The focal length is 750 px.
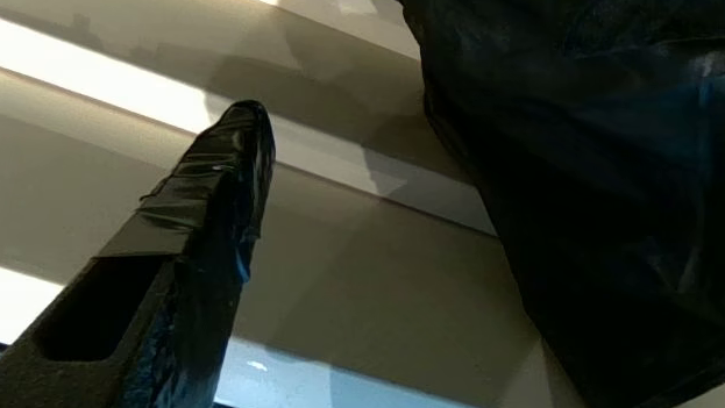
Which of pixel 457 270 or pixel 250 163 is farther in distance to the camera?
pixel 457 270

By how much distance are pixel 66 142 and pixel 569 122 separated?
0.352 feet

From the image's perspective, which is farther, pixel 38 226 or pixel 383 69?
pixel 383 69

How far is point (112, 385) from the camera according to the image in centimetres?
7.7

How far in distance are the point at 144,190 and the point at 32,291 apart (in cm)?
3.2

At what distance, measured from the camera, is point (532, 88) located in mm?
157

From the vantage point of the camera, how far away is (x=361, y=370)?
147 millimetres

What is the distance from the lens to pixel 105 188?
0.163m

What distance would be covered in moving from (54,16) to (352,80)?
0.072 meters

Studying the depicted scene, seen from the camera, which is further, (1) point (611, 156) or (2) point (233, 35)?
(2) point (233, 35)

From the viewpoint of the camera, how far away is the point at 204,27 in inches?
8.07

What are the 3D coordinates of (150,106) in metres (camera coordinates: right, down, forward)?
(-0.048, -0.023, 0.185)

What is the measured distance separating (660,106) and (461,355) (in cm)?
6.5

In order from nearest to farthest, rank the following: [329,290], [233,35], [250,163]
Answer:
[250,163] → [329,290] → [233,35]

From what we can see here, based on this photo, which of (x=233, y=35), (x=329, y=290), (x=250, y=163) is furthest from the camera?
(x=233, y=35)

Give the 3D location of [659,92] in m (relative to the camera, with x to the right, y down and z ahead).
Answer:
(0.058, -0.022, 0.140)

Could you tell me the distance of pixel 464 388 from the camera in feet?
0.495

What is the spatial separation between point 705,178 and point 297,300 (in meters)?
0.087

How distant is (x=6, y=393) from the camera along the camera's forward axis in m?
0.077

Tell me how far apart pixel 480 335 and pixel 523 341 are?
0.010m

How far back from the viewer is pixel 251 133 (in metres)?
0.125

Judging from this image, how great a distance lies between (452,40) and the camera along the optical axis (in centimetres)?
16.4

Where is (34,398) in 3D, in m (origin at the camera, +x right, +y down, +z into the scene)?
(-0.030, 0.018, 0.076)
